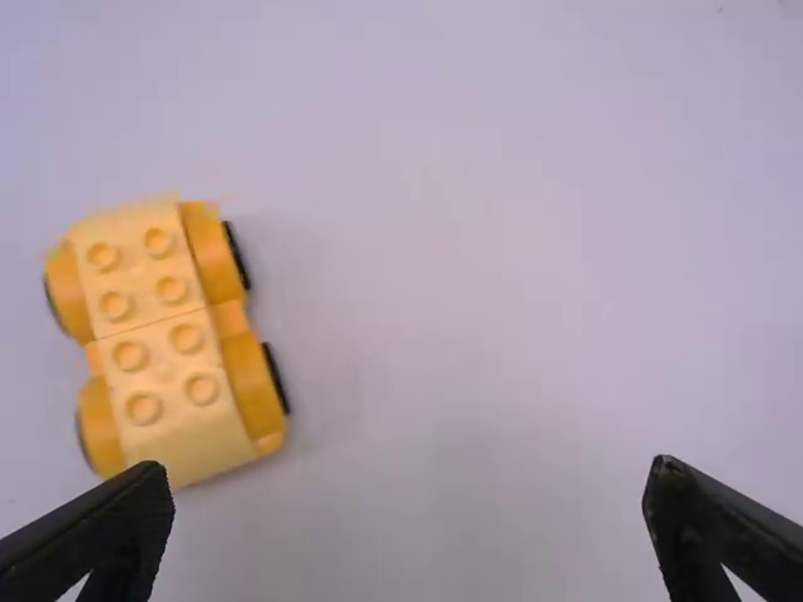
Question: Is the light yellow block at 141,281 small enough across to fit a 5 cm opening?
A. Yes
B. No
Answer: A. Yes

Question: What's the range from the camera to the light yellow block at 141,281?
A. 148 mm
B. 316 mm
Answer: A. 148 mm

